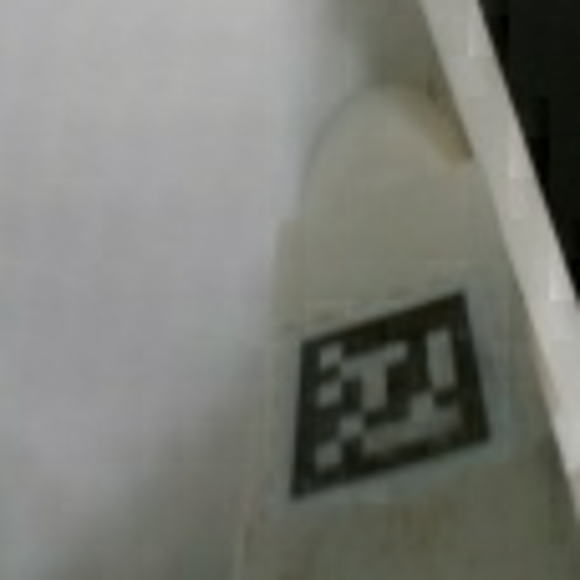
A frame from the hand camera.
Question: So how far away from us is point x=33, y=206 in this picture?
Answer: 14.6 cm

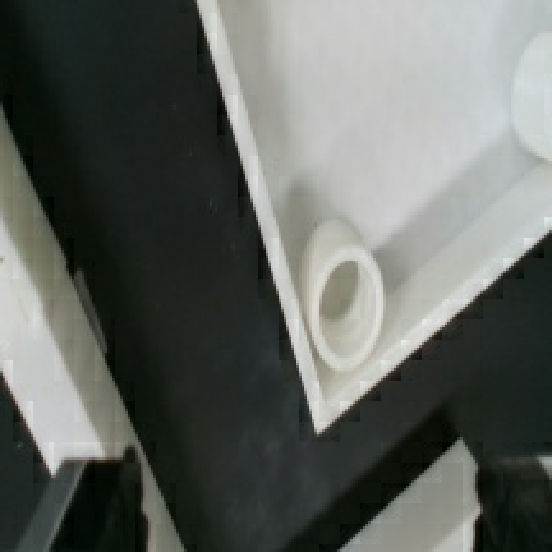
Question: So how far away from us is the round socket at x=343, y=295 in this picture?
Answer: 19.2 cm

